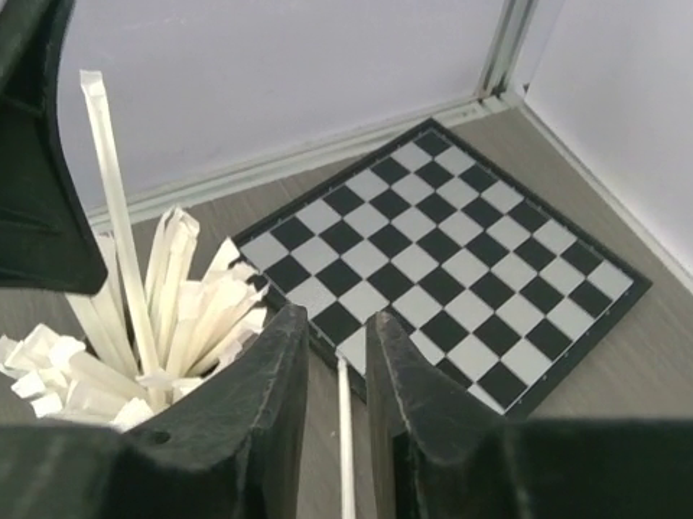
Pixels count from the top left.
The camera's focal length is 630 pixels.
Of the point at (521, 415) and the point at (413, 68), the one farther from the camera is the point at (413, 68).
The distance from the camera to the point at (663, 289) is 66.2 cm.
The z-distance from the camera to the point at (75, 101) is 61.2 cm.
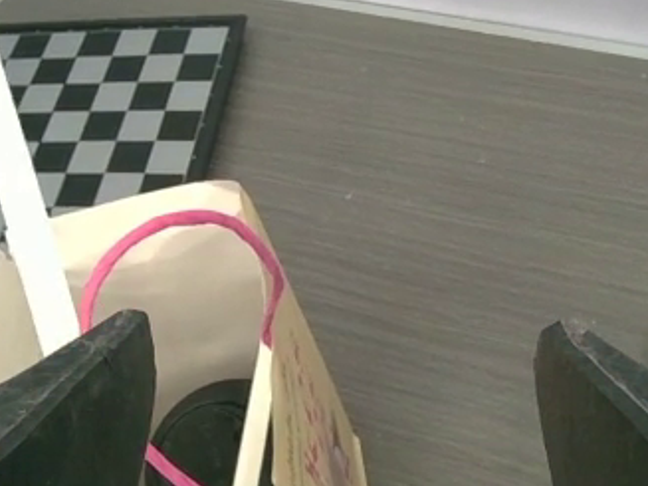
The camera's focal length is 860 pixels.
Of the point at (185, 423) and the point at (522, 477), the one farther from the camera is the point at (522, 477).
The distance from the camera to the point at (470, 401) is 57.5 cm.
The z-distance from the camera to the point at (149, 149) is 73.3 cm.
